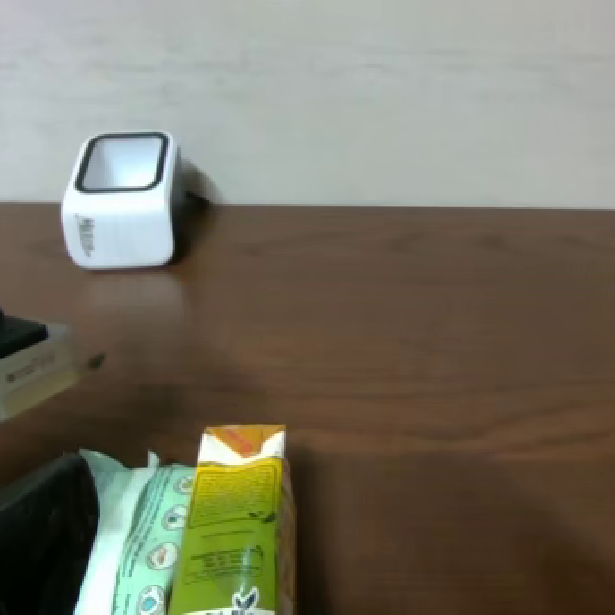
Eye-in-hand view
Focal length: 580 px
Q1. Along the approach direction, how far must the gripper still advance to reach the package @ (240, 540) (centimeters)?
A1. 8 cm or so.

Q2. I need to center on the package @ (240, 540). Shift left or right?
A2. Left, as far as I can tell.

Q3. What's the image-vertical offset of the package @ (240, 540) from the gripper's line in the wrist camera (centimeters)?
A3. Around 10 cm down, I think.

